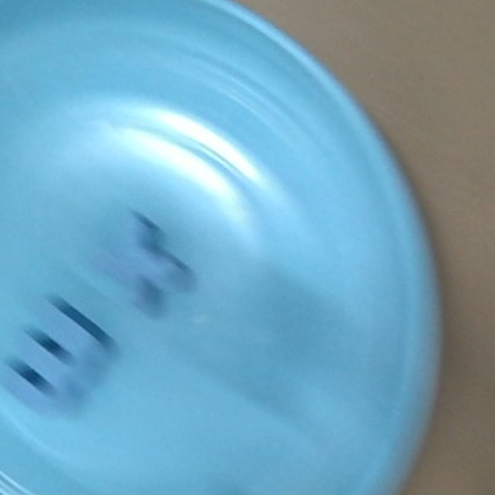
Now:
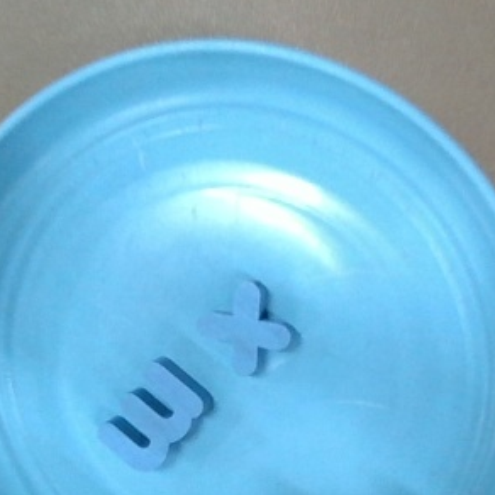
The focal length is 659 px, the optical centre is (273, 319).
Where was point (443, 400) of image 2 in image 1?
[336, 334]
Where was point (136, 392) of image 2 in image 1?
[39, 339]
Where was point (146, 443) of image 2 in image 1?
[52, 391]
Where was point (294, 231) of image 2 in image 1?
[183, 170]
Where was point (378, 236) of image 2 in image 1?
[264, 171]
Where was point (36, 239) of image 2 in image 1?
out of view
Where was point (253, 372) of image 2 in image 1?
[152, 314]
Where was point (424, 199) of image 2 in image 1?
[304, 130]
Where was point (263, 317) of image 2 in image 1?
[159, 259]
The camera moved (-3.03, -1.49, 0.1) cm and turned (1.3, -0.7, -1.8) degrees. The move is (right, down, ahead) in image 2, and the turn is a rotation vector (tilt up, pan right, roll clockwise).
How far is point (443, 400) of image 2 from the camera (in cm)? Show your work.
Match in image 1: (336, 334)
Lens distortion: small
Corrected for the turn = (336, 334) rotated by (-1.3, 0.7, 1.8) degrees = (343, 351)
Disparity in x = 343 - 443 = -100 px
Pixels from centre = 343 - 273 = 70 px
Depth = (focal length · move right - pixels from centre · move ahead) / disparity = (659 · (-3.03) - 70 · 0.1) / (-100) = (-1996.77 - 7) / (-100) = -2003.77 / (-100) = 20.0 cm
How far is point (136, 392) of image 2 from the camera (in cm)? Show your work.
Match in image 1: (39, 339)
Lens distortion: small
Corrected for the turn = (39, 339) rotated by (-1.3, 0.7, 1.8) degrees = (47, 347)
Disparity in x = 47 - 136 = -89 px
Pixels from centre = 47 - 273 = -226 px
Depth = (focal length · move right - pixels from centre · move ahead) / disparity = (659 · (-3.03) - (-226) · 0.1) / (-89) = (-1996.77 - (-22.6)) / (-89) = -1974.17 / (-89) = 22.2 cm
